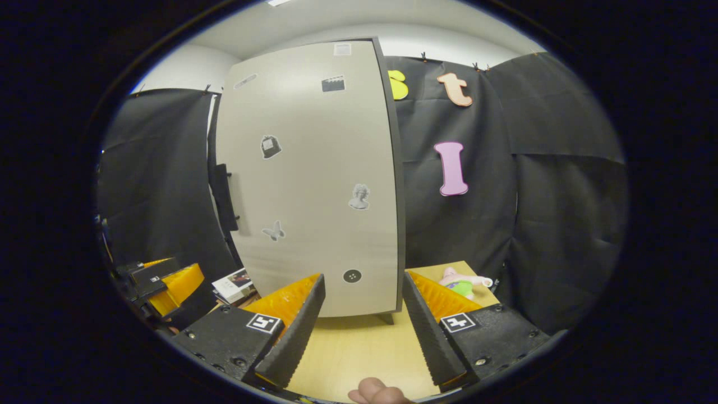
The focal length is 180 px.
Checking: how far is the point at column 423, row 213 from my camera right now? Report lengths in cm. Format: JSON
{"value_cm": 86.1}
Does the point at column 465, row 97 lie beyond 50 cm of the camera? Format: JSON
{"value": true}
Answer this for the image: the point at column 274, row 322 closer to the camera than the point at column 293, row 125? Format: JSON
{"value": true}
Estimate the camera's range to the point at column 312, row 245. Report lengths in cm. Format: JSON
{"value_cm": 35.3}
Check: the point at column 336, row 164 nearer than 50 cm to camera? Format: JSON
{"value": true}
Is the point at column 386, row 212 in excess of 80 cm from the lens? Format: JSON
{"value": false}
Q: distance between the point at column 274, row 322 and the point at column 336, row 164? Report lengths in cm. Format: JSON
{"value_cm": 30.2}
